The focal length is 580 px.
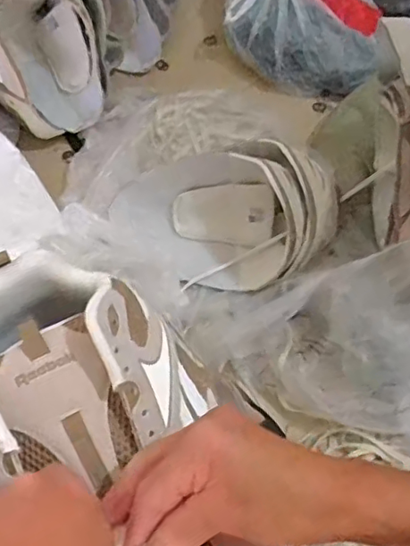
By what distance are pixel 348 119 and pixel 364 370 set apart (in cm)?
37.1

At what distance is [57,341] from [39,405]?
3.8 cm

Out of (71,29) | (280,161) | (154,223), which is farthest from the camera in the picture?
(71,29)

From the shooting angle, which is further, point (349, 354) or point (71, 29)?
point (71, 29)

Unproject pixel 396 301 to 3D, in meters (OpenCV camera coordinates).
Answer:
(0.228, 0.035, 0.684)

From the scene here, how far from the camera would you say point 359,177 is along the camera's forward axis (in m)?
0.81

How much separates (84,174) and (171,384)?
52.6cm

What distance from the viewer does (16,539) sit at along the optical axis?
0.22m

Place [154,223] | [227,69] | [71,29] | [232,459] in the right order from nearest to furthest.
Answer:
[232,459]
[154,223]
[71,29]
[227,69]

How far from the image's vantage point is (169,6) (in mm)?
945

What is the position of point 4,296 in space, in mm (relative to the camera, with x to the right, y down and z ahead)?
(-125, 15, 364)

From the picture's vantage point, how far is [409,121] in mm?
631

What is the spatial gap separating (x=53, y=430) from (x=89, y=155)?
1.883 ft

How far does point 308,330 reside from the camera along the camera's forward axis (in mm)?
734

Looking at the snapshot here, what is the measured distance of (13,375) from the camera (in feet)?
1.08

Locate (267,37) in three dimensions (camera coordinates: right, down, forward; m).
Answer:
(0.097, -0.365, 0.885)

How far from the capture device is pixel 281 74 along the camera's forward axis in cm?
90.1

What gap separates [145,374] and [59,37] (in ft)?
2.33

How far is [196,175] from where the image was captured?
0.75 metres

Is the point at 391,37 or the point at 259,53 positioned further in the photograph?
the point at 259,53

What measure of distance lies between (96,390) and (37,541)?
111 millimetres

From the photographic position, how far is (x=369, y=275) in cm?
67.8

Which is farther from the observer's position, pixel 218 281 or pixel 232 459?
pixel 218 281
